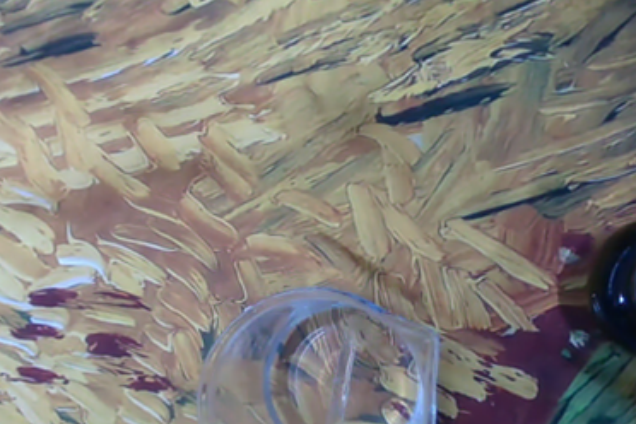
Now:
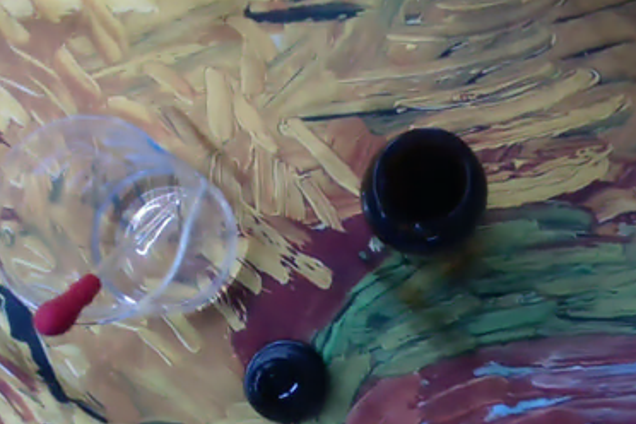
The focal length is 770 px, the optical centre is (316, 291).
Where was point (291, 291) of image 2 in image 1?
[492, 407]
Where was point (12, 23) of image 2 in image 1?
[128, 179]
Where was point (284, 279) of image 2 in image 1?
[481, 396]
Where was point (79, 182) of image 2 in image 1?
[233, 332]
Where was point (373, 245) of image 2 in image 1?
[575, 340]
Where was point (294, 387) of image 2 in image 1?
out of view
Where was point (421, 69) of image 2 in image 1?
[586, 138]
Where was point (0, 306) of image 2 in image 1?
out of view
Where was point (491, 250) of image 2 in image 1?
out of view
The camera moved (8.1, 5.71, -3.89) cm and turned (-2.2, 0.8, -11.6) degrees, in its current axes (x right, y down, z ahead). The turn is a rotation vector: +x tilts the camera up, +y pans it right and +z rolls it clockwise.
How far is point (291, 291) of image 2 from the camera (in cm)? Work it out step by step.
Same point in image 1: (492, 407)
Lens distortion: small
Without the rotation = (492, 407) rotated by (2.2, -0.8, 11.6) degrees = (456, 408)
Shift in x = 456 - 291 = 165 px
Pixels from centre = 456 - 316 = 140 px
Depth = (focal length * move right - pixels from centre * move ahead) / shift = (770 * 8.1 - 140 * (-3.89)) / 165 = (6237 - (-544.6)) / 165 = 6781.6 / 165 = 41.1 cm
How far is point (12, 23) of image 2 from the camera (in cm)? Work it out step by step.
Same point in image 1: (128, 179)
Lens distortion: small
Without the rotation = (128, 179) rotated by (2.2, -0.8, 11.6) degrees = (145, 111)
Shift in x = 145 - 12 = 133 px
Pixels from centre = 145 - 316 = -171 px
Depth = (focal length * move right - pixels from centre * move ahead) / shift = (770 * 8.1 - (-171) * (-3.89)) / 133 = (6237 - 665.19) / 133 = 5571.81 / 133 = 41.9 cm
